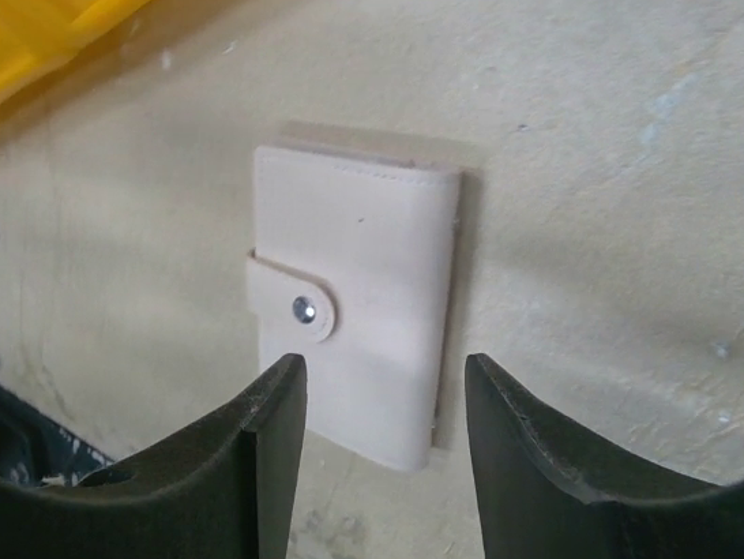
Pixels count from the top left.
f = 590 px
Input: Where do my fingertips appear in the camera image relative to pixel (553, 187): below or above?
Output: below
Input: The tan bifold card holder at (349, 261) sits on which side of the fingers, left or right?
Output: left
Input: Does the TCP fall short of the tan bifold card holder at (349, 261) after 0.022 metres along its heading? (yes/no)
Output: yes
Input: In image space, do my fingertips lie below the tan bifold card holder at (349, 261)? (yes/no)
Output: yes
